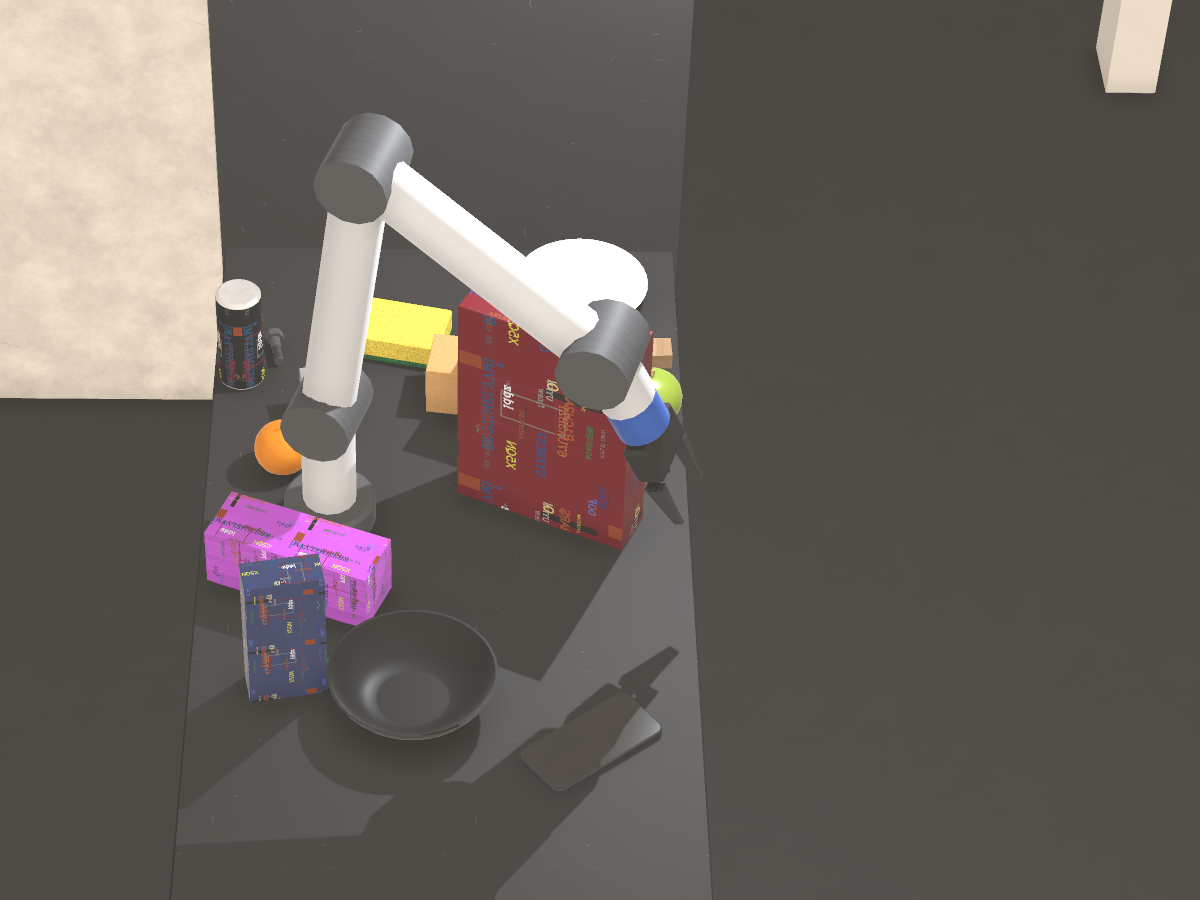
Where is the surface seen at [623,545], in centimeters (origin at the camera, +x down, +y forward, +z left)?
(10.8, 381.3, -2.7)

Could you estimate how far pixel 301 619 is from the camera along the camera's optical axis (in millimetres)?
3555

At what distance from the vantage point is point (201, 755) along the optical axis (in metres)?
3.571

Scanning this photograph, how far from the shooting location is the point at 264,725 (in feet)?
11.827

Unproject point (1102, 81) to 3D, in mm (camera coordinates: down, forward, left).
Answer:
(-653, 5977, -891)

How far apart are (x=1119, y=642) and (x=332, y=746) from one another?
1756 millimetres

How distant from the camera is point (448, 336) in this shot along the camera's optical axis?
13.011 ft

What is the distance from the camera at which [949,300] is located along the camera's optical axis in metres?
5.535

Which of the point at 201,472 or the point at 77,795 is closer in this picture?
the point at 77,795

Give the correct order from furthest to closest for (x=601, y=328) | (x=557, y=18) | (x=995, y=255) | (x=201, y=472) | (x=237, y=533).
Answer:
1. (x=995, y=255)
2. (x=201, y=472)
3. (x=557, y=18)
4. (x=237, y=533)
5. (x=601, y=328)

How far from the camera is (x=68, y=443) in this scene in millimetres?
5222

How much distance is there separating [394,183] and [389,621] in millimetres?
513

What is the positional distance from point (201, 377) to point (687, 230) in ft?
2.930

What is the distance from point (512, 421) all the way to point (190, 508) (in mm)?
1476

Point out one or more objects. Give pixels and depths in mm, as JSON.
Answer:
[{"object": "bolt", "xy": [275, 344], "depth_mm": 4021}, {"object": "bowl", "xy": [412, 674], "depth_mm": 3660}]

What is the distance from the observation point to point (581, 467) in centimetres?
375.2

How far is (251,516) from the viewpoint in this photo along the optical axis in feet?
12.215
